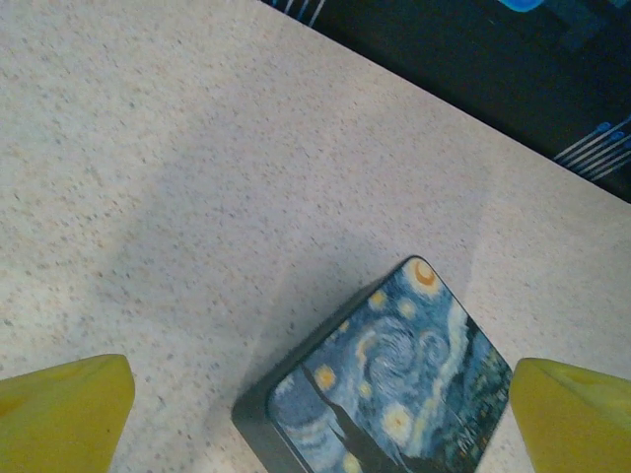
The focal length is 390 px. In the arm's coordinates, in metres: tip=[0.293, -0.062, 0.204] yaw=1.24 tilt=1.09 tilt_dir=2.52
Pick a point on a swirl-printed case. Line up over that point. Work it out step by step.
Swirl-printed case: at (399, 386)
Going straight down, the gripper lands at: (172, 428)
Gap right in the picture ~ 0.122 m
Gap up in the picture ~ 0.025 m
Picture right, in the arm's axes = (cos(yaw), sin(yaw)) = (cos(1.24), sin(1.24)) = (0.325, 0.946)
Picture up, in the arm's axes = (-sin(yaw), cos(yaw)) = (-0.946, 0.325)
Move = gap right * picture right + gap up * picture up = 0.122 * (0.325, 0.946) + 0.025 * (-0.946, 0.325) = (0.016, 0.124) m
Goal = tip + move = (0.293, -0.062) + (0.016, 0.124) = (0.309, 0.062) m
Length of the move = sqrt(0.016**2 + 0.124**2) = 0.125 m
Lined up before the move (within 0.02 m)? 0.125 >= 0.02, so no
